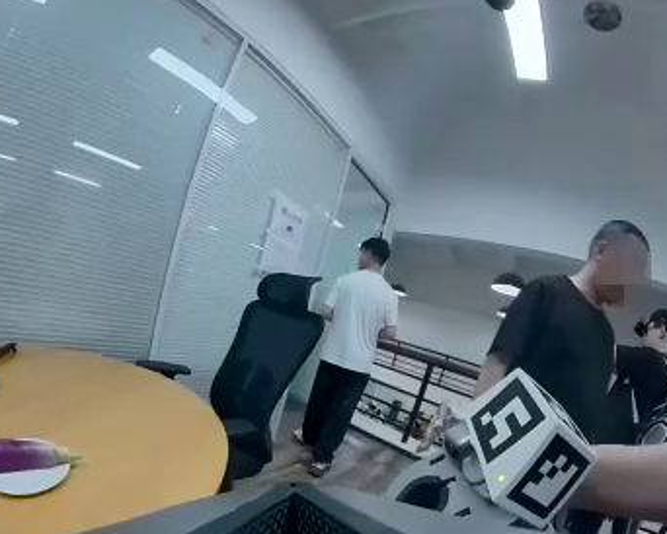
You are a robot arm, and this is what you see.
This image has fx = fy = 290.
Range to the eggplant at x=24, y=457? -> Roughly 23.5 cm from the viewpoint.
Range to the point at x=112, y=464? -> Roughly 35.0 cm from the viewpoint.
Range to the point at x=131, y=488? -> Roughly 31.7 cm from the viewpoint.
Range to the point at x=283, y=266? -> Roughly 184.1 cm from the viewpoint.
